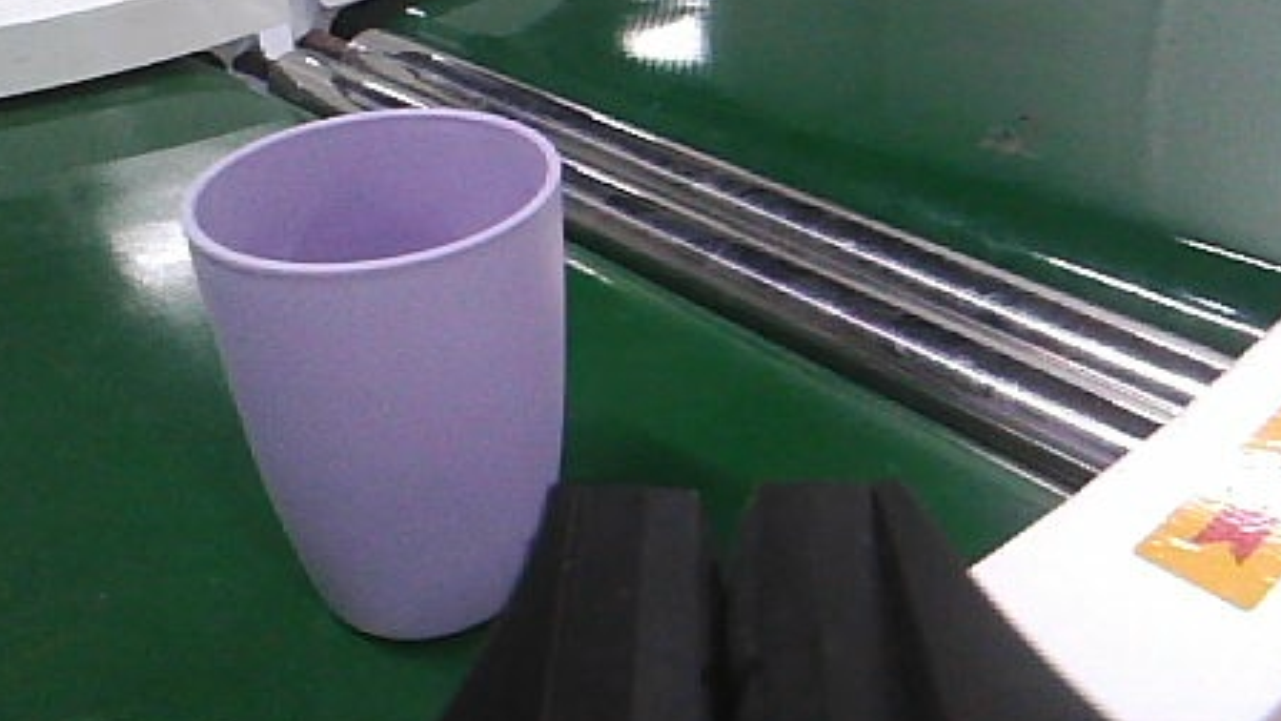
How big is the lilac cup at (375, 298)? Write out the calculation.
Actual span ~ 11.8 cm
Edge pixels: (370, 113), (387, 639)
Span in pixels = sqrt((387 - 370)**2 + (639 - 113)**2) = 526 px
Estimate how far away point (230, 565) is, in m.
0.343
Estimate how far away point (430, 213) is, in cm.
33.4
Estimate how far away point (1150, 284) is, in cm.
44.8
